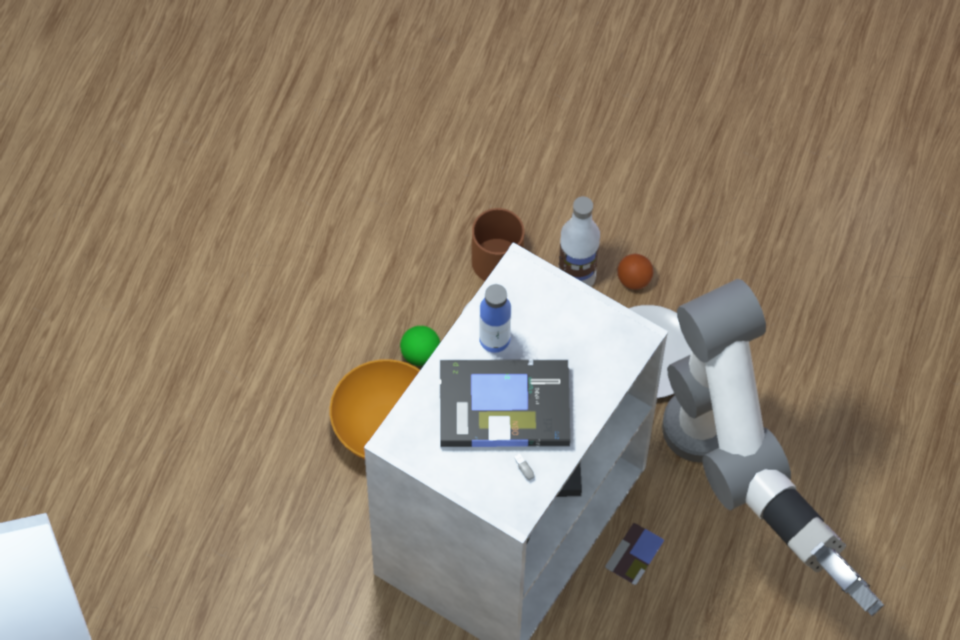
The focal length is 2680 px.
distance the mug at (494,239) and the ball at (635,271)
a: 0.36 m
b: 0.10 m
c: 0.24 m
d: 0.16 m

c: 0.24 m

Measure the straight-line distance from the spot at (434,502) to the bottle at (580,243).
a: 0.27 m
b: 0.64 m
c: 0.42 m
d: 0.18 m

b: 0.64 m

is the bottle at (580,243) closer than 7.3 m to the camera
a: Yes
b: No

a: Yes

